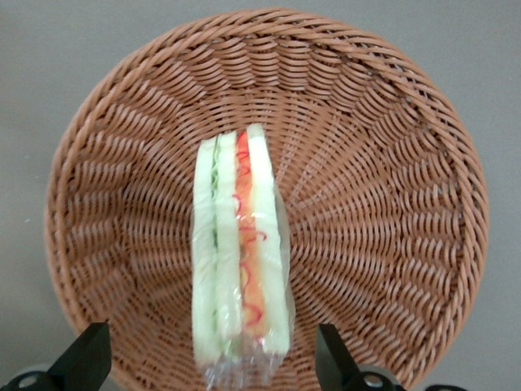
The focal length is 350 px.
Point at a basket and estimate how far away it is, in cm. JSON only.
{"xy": [375, 168], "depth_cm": 25.9}
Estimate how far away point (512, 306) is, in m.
0.291
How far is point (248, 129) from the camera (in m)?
0.215
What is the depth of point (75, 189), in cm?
23.8
